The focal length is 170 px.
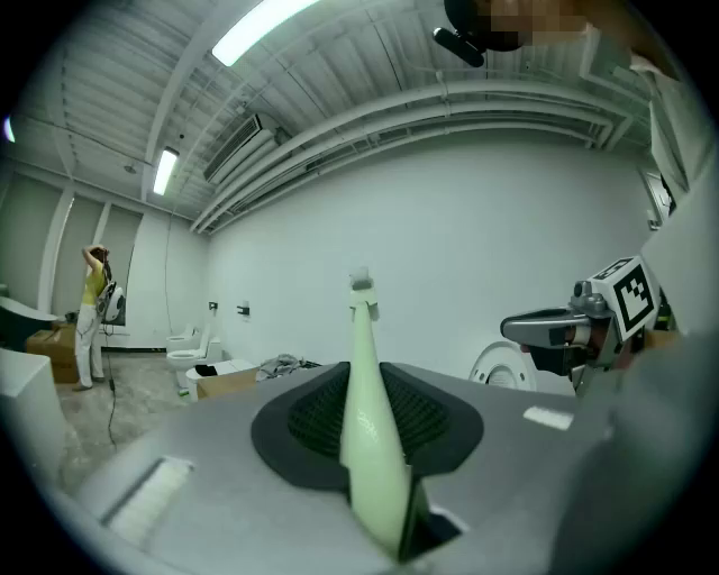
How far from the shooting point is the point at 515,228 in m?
0.837

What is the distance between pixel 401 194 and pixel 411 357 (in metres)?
1.162

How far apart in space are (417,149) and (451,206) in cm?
64.0

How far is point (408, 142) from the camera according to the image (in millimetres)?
1118

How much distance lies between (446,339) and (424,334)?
5.54 inches

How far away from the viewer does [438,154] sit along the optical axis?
43.41 inches

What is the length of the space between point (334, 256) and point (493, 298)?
1.160 meters

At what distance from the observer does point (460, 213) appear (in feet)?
3.277

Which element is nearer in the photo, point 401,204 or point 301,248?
point 401,204

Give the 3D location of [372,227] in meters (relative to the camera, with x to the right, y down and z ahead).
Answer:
(0.073, -0.433, 1.247)

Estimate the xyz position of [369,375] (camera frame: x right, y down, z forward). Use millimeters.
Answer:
(4, 56, 96)

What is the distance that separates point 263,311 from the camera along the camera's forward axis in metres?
1.644

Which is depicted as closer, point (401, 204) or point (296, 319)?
point (401, 204)

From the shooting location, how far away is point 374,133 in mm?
1127

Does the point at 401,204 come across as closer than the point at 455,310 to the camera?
No

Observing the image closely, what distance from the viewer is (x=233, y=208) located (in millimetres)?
2095

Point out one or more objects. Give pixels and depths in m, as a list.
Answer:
- white wall (473, 248): 0.942 m

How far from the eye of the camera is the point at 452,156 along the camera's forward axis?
1055 mm
